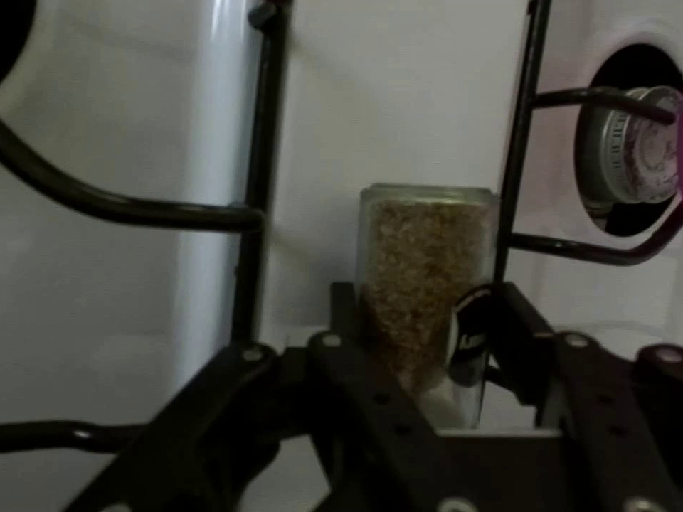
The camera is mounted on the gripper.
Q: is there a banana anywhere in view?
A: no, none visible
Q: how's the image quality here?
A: dim and a bit blurry
Q: I'd like to know the distance between the point at (406, 324) and the spice bottle at (424, 249).
A: About 2.1 cm.
Q: is the camera less than 9.2 cm away from the spice bottle at (424, 249)
Answer yes or no.
A: No
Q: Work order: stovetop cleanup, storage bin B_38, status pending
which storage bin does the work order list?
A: B_38
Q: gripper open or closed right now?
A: It's partly open, with its fingers on either side of a clear jar.
